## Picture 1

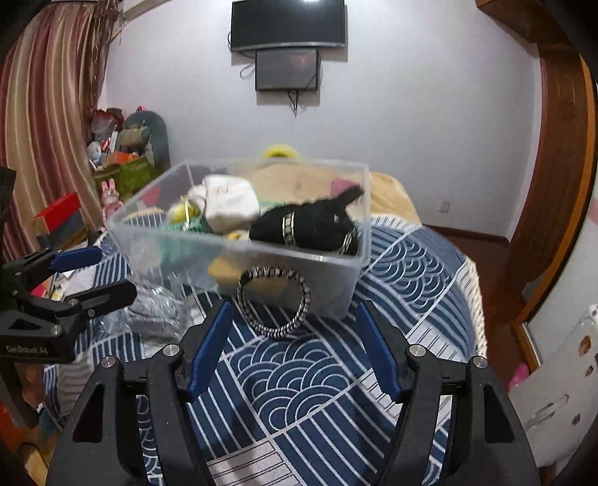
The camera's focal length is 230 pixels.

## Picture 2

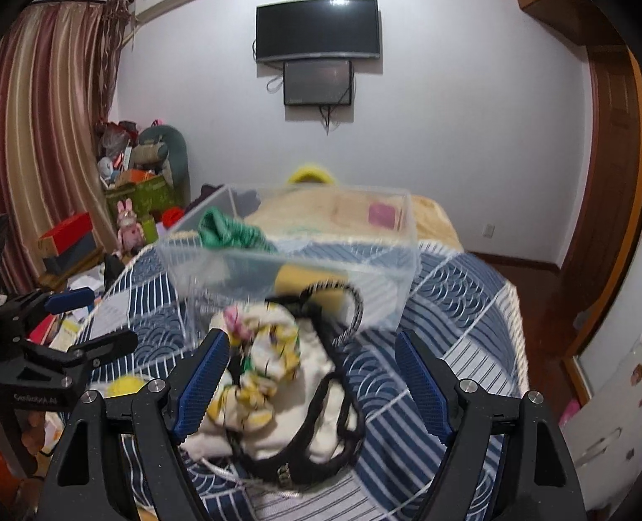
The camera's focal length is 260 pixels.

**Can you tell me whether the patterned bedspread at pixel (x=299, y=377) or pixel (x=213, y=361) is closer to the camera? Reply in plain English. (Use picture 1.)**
The closer one is pixel (x=213, y=361).

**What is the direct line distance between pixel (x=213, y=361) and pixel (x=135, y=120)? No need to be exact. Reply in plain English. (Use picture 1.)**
I get 198 cm.

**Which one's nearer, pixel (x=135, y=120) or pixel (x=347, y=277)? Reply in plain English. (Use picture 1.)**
That would be pixel (x=347, y=277).

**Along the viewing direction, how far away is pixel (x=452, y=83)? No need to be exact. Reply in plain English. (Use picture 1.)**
Looks like 95 cm.

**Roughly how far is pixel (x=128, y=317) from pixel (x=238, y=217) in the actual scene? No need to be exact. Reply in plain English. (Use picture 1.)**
Roughly 14 cm in a straight line.

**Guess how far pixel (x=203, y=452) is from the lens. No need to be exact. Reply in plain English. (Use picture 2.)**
Around 12 cm.

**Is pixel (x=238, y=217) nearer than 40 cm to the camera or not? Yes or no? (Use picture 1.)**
yes

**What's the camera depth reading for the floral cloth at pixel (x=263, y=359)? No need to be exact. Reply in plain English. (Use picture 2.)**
Looks like 14 cm.

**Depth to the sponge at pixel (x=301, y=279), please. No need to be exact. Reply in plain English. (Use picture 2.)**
The sponge at pixel (x=301, y=279) sits about 20 cm away.

